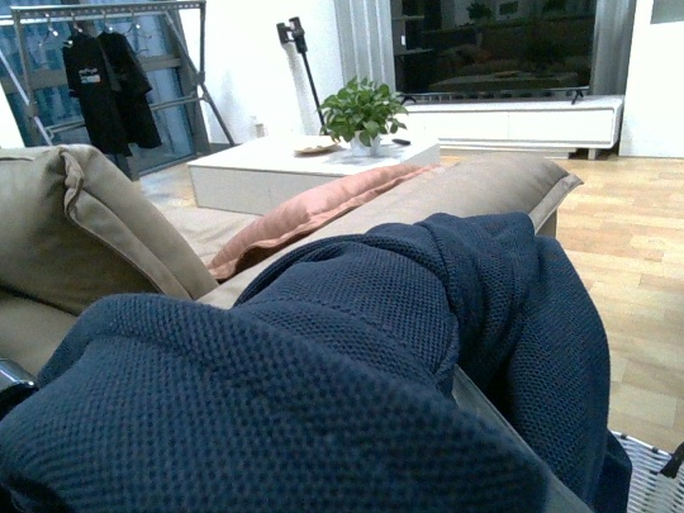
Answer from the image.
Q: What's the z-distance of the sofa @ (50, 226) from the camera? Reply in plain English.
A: The camera is separated from the sofa @ (50, 226) by 0.550m.
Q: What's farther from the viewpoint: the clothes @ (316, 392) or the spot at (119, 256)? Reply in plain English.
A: Of the two, the clothes @ (316, 392) and the spot at (119, 256), the farther is the spot at (119, 256).
